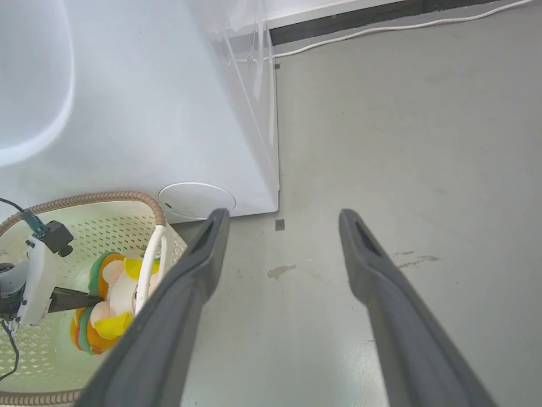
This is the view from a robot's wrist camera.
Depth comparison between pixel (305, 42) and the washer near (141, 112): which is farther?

pixel (305, 42)

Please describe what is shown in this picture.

The picture shows a white appliance resembling a washing machine on a grey floor, beside a pale basket that holds a colourful soft object being touched by another robotic gripper, with two dark gripper fingers in the foreground.

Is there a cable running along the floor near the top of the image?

Yes, a white cable runs along the floor there.

